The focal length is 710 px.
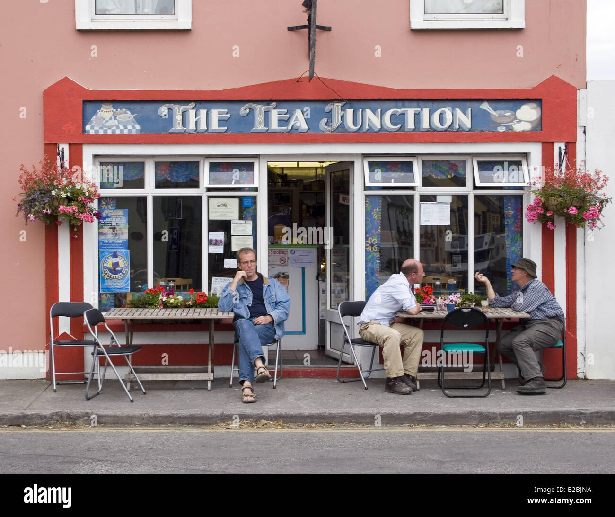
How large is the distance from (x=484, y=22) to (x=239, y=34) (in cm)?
313

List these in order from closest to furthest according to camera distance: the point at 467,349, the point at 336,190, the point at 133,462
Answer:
the point at 133,462 → the point at 467,349 → the point at 336,190

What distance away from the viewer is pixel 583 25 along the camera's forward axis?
9062 millimetres

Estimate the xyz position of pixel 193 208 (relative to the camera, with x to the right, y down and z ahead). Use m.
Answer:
(-1.47, -0.65, 9.12)

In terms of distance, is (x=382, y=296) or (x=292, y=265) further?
(x=292, y=265)

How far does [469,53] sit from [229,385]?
5166mm

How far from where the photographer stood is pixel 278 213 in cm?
1039

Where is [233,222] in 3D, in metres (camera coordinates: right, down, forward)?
(-0.96, -0.47, 9.13)

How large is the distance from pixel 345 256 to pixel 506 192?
2.28m

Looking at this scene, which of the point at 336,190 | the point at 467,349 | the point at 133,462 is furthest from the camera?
the point at 336,190

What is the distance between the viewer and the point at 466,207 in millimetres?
9227

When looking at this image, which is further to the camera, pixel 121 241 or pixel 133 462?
pixel 121 241

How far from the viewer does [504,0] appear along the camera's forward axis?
9.10 m

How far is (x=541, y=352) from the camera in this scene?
8.89 m

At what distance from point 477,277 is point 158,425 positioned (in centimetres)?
433

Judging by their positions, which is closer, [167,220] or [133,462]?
[133,462]

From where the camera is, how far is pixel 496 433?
687cm

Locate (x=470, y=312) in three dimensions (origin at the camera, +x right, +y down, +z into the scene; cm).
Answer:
(183, 60, 793)

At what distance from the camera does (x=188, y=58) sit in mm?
8930

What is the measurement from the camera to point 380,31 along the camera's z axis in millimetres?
8984

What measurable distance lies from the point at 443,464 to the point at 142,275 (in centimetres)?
485

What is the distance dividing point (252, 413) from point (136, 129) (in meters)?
3.92

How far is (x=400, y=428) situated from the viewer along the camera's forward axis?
7.12m
